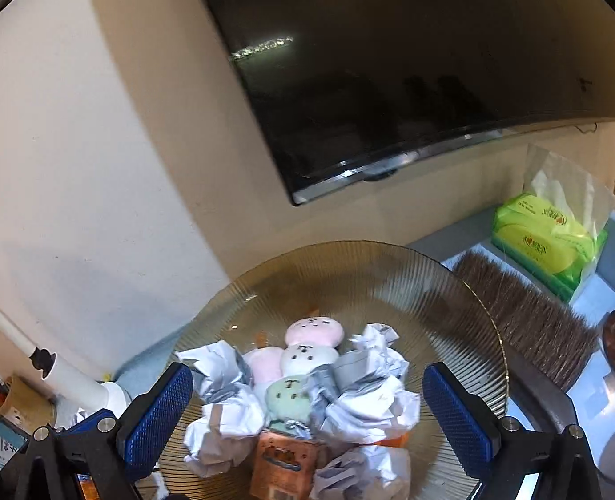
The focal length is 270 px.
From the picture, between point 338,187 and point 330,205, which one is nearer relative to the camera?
point 338,187

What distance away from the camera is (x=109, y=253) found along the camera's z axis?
253 millimetres

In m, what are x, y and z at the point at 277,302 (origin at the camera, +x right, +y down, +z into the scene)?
(-0.033, 0.057, 0.296)

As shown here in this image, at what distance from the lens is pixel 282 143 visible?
155 mm

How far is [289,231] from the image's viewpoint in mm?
305

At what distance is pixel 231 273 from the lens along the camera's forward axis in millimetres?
314

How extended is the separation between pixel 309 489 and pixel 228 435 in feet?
0.227

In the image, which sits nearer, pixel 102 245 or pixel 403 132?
pixel 403 132

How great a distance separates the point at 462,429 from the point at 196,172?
0.897ft

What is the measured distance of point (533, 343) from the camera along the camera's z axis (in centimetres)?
17.0

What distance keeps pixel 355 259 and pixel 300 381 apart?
0.443 ft

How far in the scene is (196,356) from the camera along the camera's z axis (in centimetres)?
19.7

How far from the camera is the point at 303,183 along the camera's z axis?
0.170 m

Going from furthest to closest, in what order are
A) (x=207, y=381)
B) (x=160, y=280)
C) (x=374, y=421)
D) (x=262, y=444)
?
1. (x=160, y=280)
2. (x=207, y=381)
3. (x=262, y=444)
4. (x=374, y=421)

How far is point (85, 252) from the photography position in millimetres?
241

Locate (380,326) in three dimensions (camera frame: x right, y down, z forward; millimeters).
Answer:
(57, 58, 202)

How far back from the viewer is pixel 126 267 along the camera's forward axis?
268mm

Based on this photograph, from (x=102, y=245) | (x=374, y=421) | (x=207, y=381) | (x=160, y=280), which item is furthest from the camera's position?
(x=160, y=280)

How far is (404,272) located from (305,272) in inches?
4.09

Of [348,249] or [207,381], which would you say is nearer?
[207,381]

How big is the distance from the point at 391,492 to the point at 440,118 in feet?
0.812

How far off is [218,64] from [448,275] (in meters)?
0.267

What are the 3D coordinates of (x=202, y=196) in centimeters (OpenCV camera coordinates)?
(-10.4, -5.5, 25.8)
